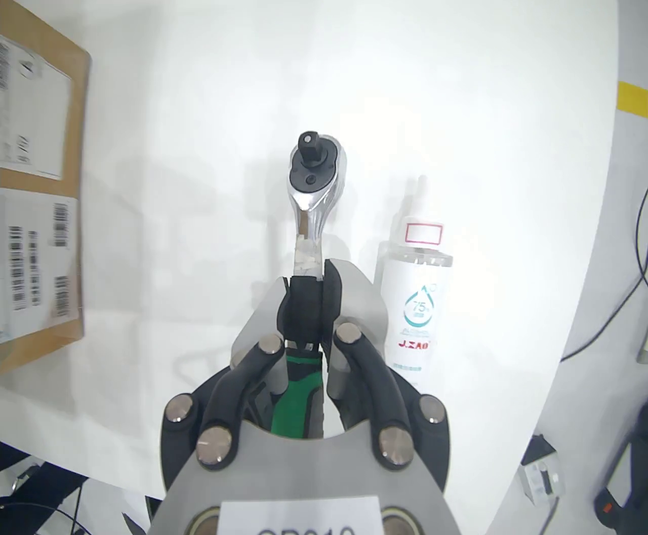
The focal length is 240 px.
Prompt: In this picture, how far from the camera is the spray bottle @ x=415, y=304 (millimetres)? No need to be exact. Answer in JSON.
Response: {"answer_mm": 139}

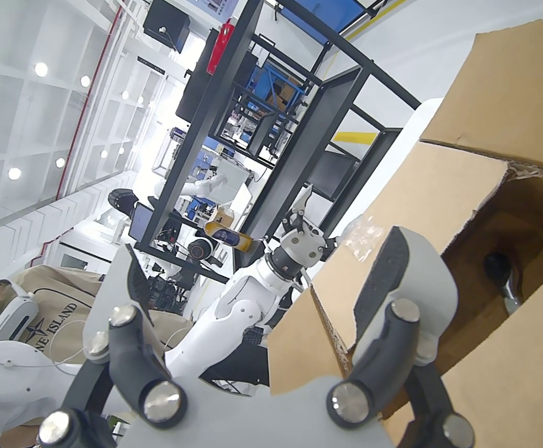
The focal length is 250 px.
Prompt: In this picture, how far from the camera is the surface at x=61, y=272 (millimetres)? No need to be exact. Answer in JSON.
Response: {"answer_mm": 842}

